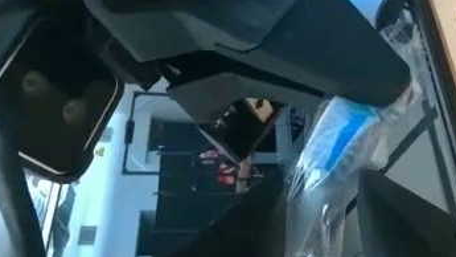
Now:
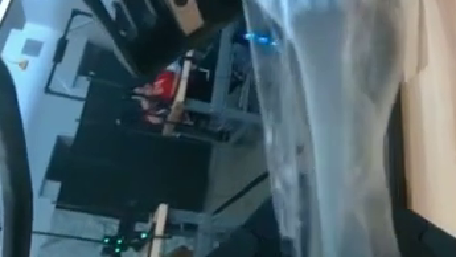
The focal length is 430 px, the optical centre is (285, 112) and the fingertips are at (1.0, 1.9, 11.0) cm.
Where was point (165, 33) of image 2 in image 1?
[246, 119]
